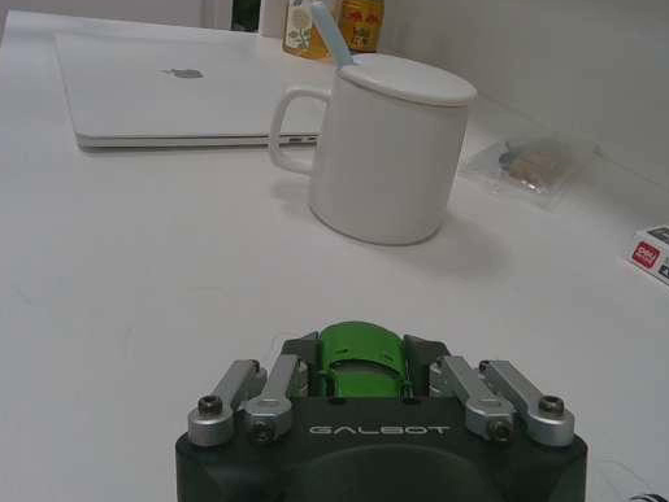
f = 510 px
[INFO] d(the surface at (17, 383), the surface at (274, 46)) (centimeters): 66.7
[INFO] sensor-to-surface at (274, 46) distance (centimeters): 75.0
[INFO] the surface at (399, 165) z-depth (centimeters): 28.9
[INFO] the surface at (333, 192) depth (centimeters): 31.0
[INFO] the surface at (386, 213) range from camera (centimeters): 30.4
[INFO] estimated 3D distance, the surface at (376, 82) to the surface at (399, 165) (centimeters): 4.8
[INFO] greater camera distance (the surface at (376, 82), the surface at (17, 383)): surface at (376, 82)
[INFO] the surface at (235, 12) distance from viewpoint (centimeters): 239.6
